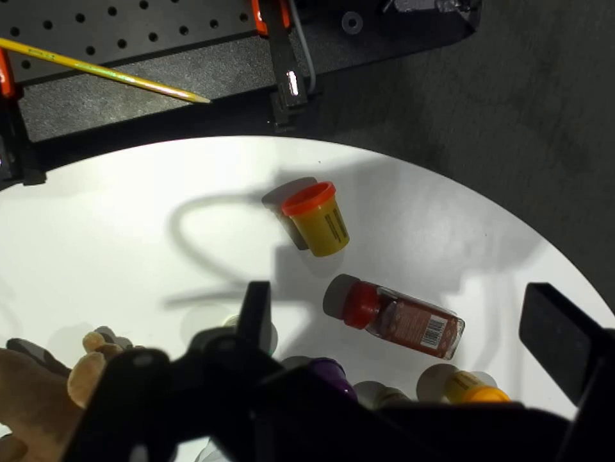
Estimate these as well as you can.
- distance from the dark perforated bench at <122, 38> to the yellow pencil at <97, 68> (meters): 0.033
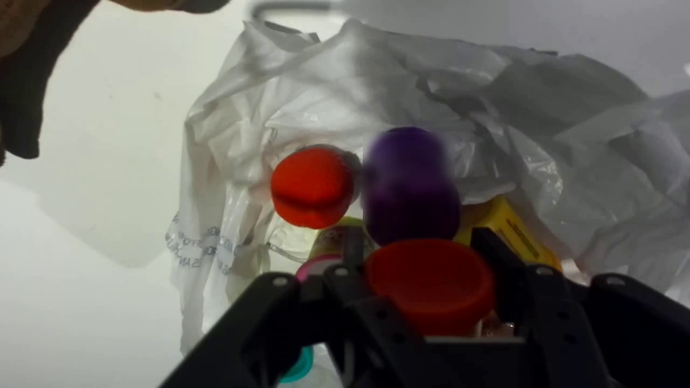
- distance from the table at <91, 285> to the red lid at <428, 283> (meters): 0.297
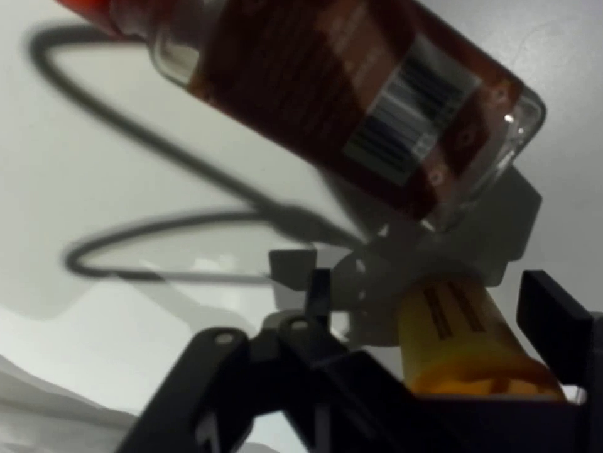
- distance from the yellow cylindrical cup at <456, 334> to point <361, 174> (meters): 0.059
